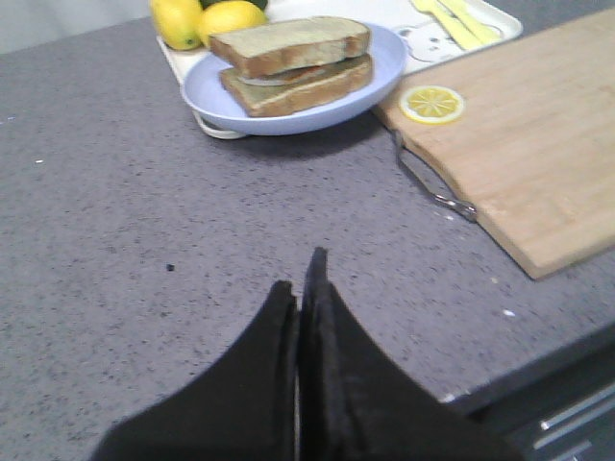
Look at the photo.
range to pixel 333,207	386 mm
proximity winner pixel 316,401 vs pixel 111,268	pixel 316,401
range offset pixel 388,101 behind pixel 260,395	384 mm
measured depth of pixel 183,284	347 mm
